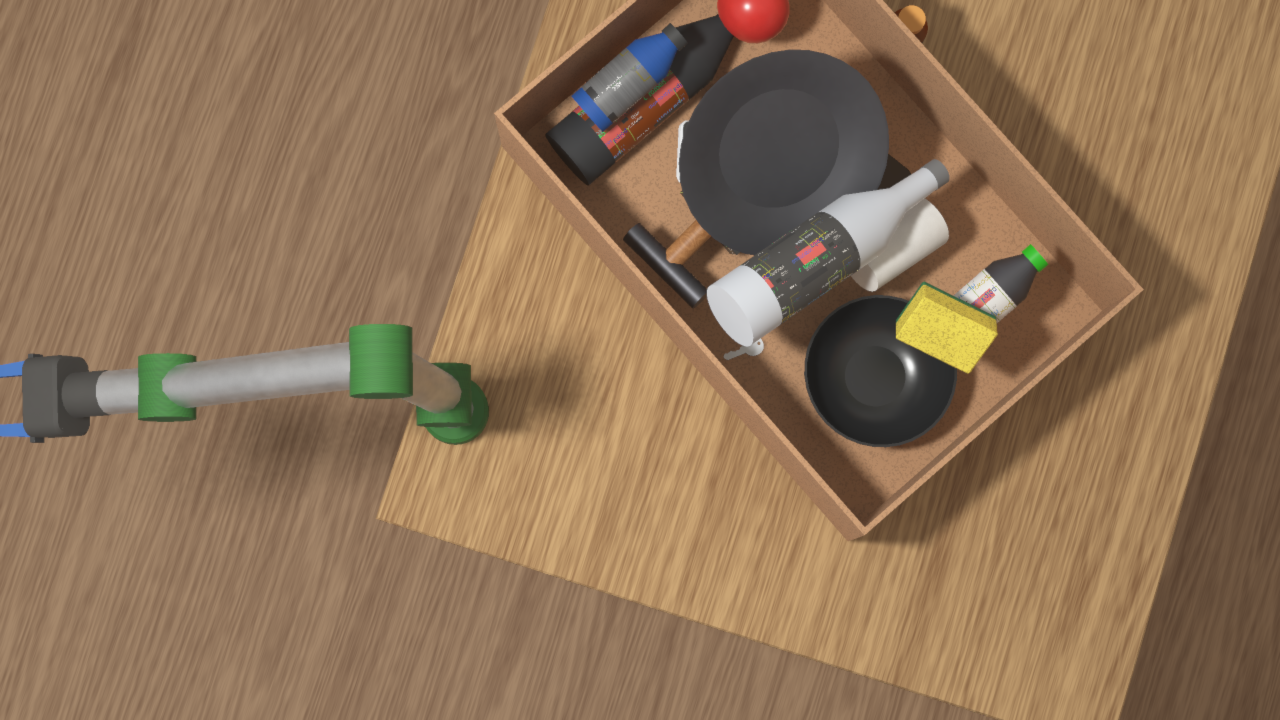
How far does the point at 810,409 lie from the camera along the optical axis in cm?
254.1

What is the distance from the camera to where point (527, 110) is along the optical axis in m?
2.485

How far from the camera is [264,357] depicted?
212.7cm

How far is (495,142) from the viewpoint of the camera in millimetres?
3447

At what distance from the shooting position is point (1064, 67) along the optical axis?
8.513 feet

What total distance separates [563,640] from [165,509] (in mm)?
632

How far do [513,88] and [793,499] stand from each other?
45.33 inches

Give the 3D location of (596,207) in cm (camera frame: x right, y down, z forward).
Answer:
(-5.0, -17.5, 256.6)

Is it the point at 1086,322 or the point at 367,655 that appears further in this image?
the point at 367,655

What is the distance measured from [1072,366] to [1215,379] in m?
0.164

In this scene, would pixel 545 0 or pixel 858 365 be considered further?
pixel 545 0

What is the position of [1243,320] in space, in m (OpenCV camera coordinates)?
(0.924, -0.060, 3.427)

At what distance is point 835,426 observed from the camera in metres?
2.495

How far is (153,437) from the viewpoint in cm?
338.7

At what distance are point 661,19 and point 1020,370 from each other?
578 mm

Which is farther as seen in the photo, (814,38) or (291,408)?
(291,408)

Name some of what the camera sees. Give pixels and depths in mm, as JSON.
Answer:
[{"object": "cup", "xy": [906, 246], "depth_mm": 2458}, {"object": "key", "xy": [747, 350], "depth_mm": 2545}]

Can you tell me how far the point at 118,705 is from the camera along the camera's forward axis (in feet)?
10.955
